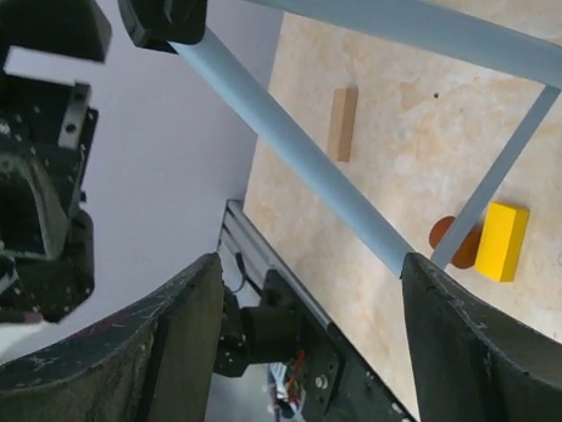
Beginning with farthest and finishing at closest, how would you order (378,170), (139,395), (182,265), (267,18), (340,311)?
(182,265), (267,18), (340,311), (378,170), (139,395)

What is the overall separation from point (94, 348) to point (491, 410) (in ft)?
0.194

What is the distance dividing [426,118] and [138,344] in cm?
38.9

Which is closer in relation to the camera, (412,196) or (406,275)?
(406,275)

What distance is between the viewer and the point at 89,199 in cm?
77.4

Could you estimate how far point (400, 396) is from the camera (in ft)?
1.452

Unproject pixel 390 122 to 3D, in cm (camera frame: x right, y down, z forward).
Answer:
(10.1, -8.1, 47.6)

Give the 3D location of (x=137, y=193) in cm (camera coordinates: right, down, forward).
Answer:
(-21.0, -2.7, 79.7)

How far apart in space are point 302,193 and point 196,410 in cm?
51.4

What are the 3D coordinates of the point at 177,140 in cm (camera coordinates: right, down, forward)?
(-15.0, -10.4, 78.8)

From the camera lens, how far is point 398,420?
0.440 metres

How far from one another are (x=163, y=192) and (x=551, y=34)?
60.6cm

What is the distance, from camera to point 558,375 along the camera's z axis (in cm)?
6.6

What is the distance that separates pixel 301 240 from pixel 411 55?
0.850 feet

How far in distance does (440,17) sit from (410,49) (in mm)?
249

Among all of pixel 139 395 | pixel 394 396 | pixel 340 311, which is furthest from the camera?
pixel 340 311

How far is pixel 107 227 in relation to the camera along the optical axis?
0.799 metres

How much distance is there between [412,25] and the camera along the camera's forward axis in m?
0.215

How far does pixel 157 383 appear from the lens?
9.2cm

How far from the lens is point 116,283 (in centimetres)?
83.6

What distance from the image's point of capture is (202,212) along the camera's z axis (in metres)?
0.848

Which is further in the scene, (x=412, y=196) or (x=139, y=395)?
(x=412, y=196)

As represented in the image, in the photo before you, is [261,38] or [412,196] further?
[261,38]
